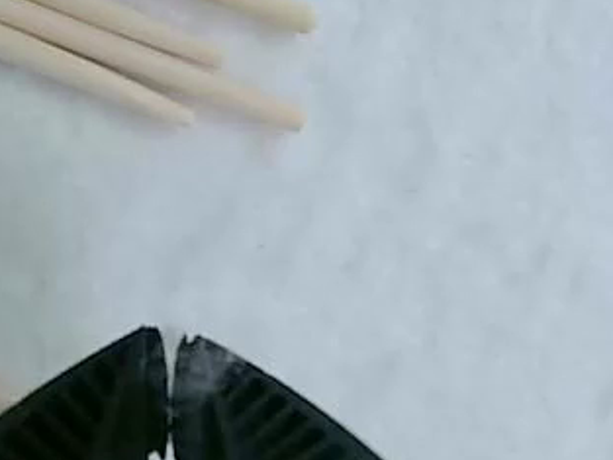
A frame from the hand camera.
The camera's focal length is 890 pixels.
please estimate depth for point (96, 151)
[millimetres] Leave out the unit.
Answer:
169
distance camera point (14, 163)
[millimetres] Leave out the unit.
Answer:
162
Say how far point (523, 421) is from point (578, 370). [millimetres] Leave out the unit.
Answer:
18
Give the depth of point (523, 421) relative to the camera. [millimetres] Leave out the unit.
Answer:
198
I need the actual distance from point (96, 151) to point (521, 431), not the on-screen one. [millimetres] Leave out the unit.
Answer:
109
Which sits further from the lens, point (114, 361) or point (85, 32)?
Answer:
point (85, 32)
From this vantage point, how far off is point (578, 370) in millimetres? Leave out the unit.
Answer:
206
Does point (521, 431) lie beyond 400 mm of the camera?
Answer:
no
